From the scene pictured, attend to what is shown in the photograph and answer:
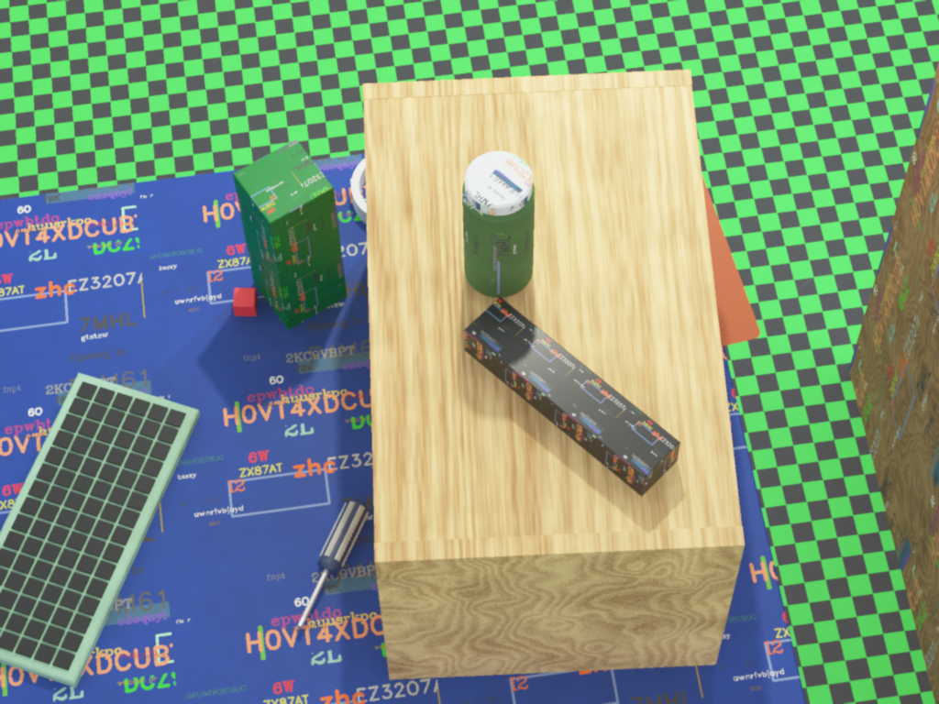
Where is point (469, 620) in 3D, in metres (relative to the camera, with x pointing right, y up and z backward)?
(0.000, -0.234, -1.913)

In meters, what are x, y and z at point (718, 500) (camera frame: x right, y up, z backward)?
(0.207, -0.124, -1.816)

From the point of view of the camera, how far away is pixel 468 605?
1883mm

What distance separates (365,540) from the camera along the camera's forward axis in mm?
2102

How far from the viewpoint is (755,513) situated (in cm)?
211.0

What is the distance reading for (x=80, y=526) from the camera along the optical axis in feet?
6.870

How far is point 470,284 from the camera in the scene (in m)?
1.910

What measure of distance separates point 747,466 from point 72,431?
26.01 inches

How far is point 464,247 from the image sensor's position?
1.876 meters

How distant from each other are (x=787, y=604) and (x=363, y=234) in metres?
0.852

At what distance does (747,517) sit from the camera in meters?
2.109

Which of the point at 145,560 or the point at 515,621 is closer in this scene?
the point at 515,621

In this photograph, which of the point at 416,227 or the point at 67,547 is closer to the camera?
the point at 416,227

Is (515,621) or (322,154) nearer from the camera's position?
(515,621)

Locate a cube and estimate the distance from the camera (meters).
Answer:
[245, 302], 2.206 meters

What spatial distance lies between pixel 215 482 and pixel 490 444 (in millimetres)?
396

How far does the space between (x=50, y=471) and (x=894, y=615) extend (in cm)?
116.9

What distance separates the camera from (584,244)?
6.361ft

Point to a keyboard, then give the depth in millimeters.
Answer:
(83, 522), 2096 millimeters
